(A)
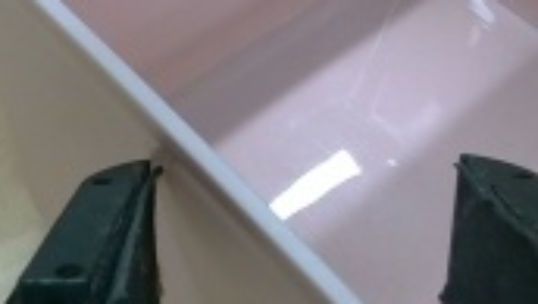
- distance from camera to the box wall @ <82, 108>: 104 millimetres.
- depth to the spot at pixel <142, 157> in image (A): 96 millimetres.
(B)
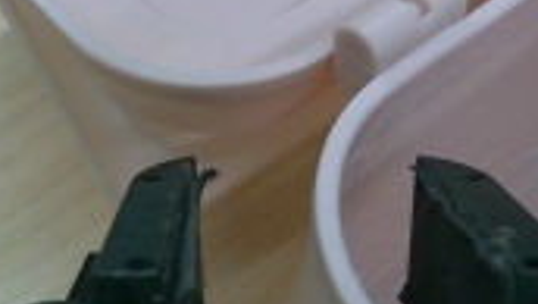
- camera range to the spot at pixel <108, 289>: 72 millimetres.
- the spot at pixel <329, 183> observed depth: 84 millimetres.
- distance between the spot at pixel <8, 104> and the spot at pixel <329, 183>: 177 millimetres.
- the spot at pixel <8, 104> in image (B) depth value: 231 millimetres.
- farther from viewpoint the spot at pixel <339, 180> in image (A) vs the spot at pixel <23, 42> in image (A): The spot at pixel <339, 180> in image (A).
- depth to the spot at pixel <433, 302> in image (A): 216 millimetres.
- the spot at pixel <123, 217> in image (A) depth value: 80 millimetres.
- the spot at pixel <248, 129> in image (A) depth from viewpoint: 244 millimetres.
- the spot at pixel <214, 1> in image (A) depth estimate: 234 millimetres.
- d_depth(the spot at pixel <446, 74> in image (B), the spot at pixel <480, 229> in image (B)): 30 millimetres.
